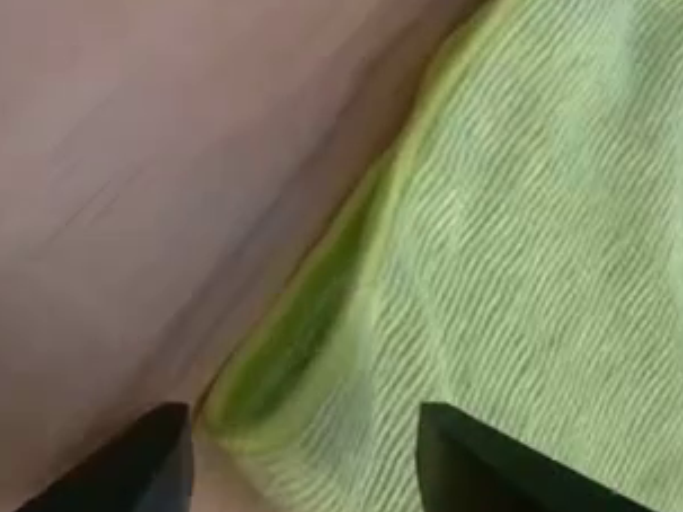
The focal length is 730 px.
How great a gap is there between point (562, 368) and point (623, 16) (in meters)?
0.076

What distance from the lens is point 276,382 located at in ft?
0.357

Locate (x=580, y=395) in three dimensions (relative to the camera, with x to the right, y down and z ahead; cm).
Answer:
(4.8, 2.9, 15.5)

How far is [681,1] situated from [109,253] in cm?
14.6

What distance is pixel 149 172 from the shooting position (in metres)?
0.103

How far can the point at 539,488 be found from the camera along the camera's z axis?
7.8 cm

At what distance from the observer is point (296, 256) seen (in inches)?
4.57

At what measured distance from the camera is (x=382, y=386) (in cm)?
12.2

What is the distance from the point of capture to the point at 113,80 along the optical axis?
101 mm

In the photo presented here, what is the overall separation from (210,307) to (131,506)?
1.58 inches

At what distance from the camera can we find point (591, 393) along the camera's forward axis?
0.516 ft

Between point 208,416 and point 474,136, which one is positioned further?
point 474,136

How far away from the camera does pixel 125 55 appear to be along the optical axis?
102 mm

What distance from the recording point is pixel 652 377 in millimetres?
169

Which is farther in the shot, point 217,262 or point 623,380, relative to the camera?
point 623,380

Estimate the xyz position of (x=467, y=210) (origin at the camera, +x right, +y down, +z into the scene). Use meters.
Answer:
(0.022, -0.008, 0.139)

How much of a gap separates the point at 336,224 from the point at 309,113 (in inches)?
0.72

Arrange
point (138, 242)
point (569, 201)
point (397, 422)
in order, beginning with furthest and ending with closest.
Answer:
point (569, 201)
point (397, 422)
point (138, 242)

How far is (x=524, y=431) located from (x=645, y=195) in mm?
61

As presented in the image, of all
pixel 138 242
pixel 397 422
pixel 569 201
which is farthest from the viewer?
pixel 569 201

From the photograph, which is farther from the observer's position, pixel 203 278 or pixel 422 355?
pixel 422 355

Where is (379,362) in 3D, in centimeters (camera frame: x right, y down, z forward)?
(0.6, 1.7, 12.2)

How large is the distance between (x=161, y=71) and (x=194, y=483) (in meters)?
0.060
